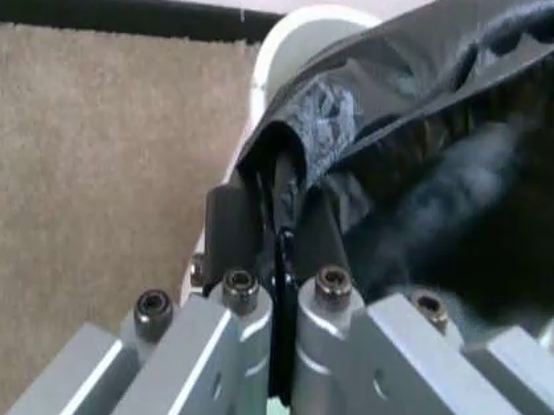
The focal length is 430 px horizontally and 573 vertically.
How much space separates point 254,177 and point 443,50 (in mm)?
80

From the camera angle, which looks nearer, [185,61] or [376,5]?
[185,61]

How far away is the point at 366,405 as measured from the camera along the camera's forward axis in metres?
0.09

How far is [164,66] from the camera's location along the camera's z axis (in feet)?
2.04

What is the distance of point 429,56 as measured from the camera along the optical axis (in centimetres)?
15.5

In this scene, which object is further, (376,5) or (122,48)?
(376,5)

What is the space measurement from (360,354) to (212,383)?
3.0 cm

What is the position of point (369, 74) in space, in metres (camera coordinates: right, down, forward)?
(0.030, -0.033, 0.145)

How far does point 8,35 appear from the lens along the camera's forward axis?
50.7 cm

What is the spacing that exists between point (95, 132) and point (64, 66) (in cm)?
8.7

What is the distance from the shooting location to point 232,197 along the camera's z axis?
122mm

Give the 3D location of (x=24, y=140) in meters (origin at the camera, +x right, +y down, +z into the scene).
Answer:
(-0.298, -0.058, 0.467)

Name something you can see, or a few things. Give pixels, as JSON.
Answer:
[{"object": "black film", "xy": [436, 159]}]

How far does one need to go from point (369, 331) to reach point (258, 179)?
53 millimetres

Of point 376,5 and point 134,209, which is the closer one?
point 134,209

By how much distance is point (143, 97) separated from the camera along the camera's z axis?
1.910 feet

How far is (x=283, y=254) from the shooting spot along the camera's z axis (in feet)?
0.36

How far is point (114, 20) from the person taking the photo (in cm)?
58.4
